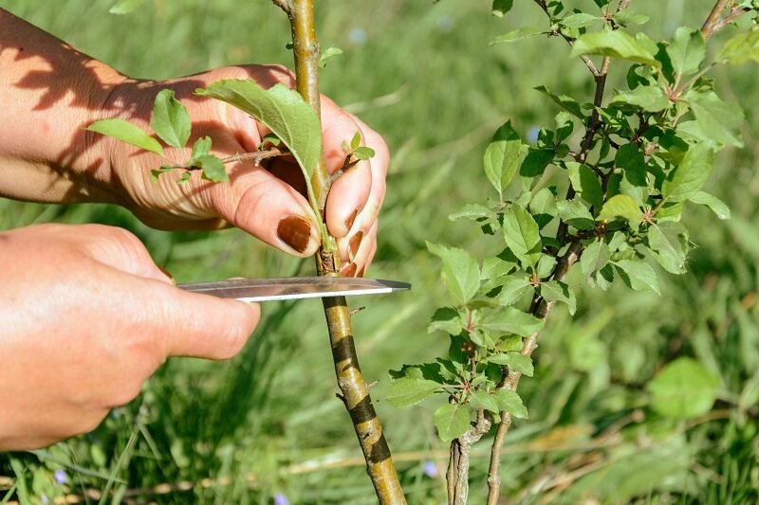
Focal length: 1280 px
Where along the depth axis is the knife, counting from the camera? about 48.1 centimetres
